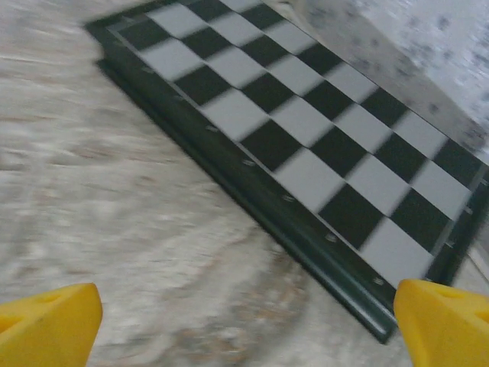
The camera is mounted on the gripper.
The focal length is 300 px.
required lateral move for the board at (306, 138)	right
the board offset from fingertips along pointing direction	6.5 inches
